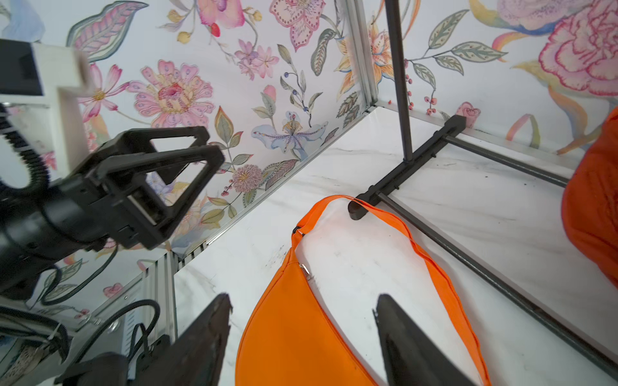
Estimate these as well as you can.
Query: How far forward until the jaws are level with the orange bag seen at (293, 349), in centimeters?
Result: 11.8
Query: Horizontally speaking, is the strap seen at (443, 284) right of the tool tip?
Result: yes
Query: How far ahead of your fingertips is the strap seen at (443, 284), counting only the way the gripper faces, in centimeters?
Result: 14.6
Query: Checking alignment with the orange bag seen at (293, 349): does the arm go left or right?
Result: left
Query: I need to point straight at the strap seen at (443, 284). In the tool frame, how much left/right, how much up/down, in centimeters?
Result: right 19.2; down 15.8
